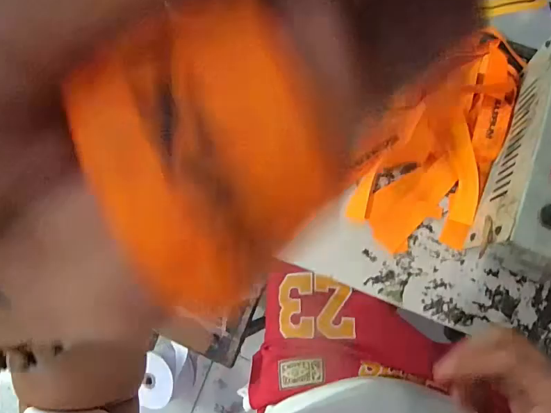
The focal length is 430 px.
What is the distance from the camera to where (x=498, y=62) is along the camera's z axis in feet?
1.024

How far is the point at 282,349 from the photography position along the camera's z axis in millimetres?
529

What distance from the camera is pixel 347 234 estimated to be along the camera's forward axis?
1.187 ft

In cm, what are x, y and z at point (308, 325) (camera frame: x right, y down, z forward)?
(4.1, 15.0, 52.8)

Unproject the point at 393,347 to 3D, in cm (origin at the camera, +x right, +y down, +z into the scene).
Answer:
(14.7, 17.3, 49.8)

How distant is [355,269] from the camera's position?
0.358 meters

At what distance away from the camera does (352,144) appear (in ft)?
1.218

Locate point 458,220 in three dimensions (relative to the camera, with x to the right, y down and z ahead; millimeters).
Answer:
(157, 9, 346)

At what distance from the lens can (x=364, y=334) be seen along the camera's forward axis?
512 mm

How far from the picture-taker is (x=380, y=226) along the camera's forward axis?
1.180ft

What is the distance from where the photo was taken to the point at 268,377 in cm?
52.0

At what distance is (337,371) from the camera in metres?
0.497
